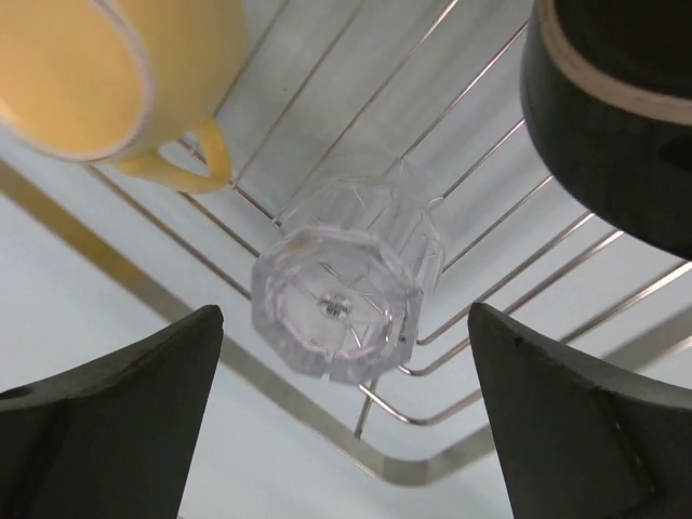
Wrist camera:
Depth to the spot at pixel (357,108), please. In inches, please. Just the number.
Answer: 8.8
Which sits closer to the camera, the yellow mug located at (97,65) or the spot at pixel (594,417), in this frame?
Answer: spot at pixel (594,417)
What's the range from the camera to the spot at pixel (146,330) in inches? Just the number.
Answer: 13.1
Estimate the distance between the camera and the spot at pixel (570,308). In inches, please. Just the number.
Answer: 10.0
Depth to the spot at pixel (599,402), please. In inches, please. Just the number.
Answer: 2.8
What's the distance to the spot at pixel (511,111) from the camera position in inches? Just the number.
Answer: 8.3
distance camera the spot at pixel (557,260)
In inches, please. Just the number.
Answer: 9.5
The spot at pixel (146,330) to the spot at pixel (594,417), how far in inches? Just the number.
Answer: 13.1
